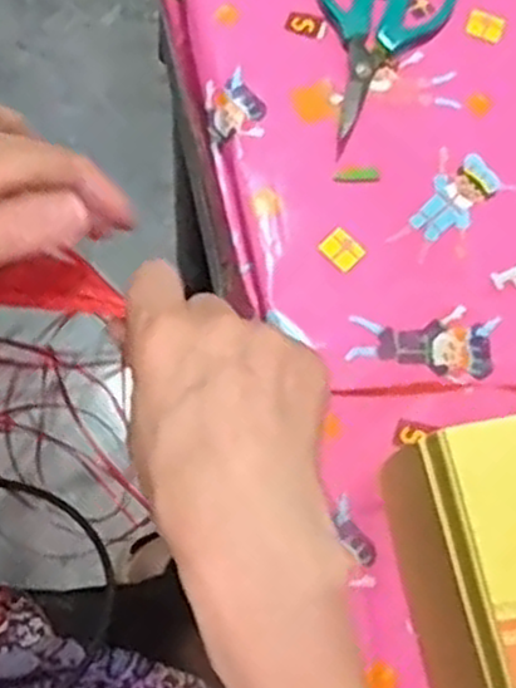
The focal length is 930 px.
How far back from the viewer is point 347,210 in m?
0.518

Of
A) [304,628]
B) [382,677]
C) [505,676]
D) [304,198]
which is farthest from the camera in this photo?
[304,198]

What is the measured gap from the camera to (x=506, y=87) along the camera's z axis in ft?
1.804

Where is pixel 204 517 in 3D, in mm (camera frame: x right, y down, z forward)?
(-17, 55, 296)

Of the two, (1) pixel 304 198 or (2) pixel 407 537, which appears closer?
(2) pixel 407 537

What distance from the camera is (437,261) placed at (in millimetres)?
517

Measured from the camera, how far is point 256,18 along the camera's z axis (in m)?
0.542

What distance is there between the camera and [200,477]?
302 mm

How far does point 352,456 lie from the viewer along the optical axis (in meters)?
0.483

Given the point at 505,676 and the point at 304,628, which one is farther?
the point at 505,676

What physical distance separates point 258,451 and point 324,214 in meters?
0.238

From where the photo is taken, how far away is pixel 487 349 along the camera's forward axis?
50.3 centimetres

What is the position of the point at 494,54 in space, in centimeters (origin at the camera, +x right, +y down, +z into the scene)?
(13.7, -16.9, 55.5)

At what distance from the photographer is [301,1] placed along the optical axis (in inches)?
21.59

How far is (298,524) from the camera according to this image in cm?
29.6

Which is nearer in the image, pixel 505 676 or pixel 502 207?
pixel 505 676

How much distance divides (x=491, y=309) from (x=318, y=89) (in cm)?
15.8

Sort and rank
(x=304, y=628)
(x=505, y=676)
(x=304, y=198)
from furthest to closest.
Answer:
(x=304, y=198), (x=505, y=676), (x=304, y=628)

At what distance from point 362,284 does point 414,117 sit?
0.107 metres

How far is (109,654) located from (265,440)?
1.004ft

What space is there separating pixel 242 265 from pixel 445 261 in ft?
0.360

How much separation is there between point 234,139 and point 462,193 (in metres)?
0.131

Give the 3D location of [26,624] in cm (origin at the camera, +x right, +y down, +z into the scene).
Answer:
(-14.3, 17.4, 57.0)
